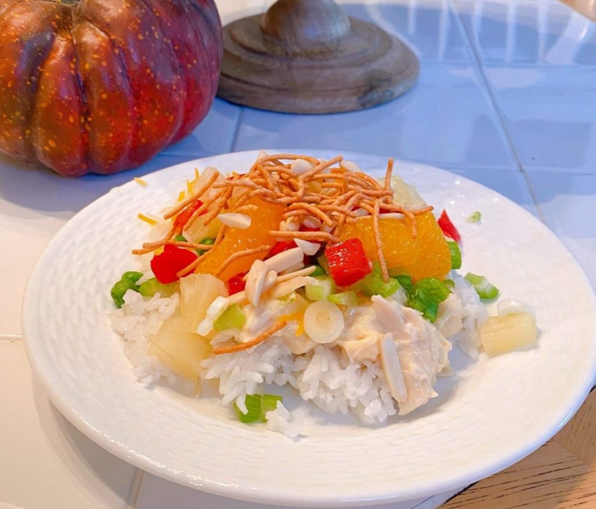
Input: Depth estimate for the slivered almond at <393, 368>, please. A rough figure will do.
Output: Approx. 33cm
Input: Give me the range from the camera to the food portion on rice at <308, 292>. A rough figure will do.
Output: Approx. 34cm
Input: Let me know the depth of the spot at <4, 142>. A rough figure will do.
Output: Approx. 44cm
